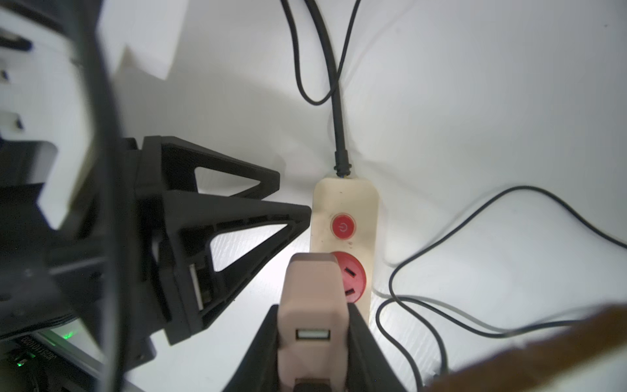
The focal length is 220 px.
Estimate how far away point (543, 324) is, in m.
0.167
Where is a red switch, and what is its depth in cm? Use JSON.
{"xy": [343, 226], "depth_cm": 15.8}
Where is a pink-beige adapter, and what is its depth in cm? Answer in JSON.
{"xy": [310, 282], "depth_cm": 8.4}
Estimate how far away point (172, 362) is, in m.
0.223
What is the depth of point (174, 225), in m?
0.095
